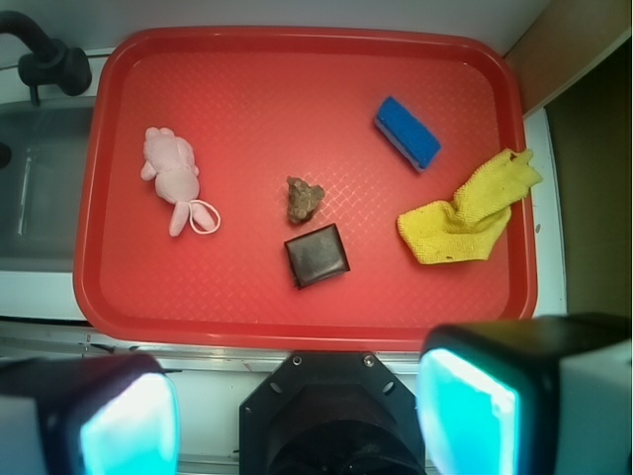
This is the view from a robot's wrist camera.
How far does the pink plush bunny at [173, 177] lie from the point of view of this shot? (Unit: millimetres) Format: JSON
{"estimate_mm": 270}
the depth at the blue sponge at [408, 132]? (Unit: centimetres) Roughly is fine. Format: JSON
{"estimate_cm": 29}
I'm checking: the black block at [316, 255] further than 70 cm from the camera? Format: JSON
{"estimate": false}
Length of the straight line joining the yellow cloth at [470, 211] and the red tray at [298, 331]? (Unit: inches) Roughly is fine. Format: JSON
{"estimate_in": 7}
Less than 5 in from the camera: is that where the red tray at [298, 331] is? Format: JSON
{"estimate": false}
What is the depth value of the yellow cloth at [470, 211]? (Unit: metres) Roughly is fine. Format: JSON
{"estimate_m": 0.27}
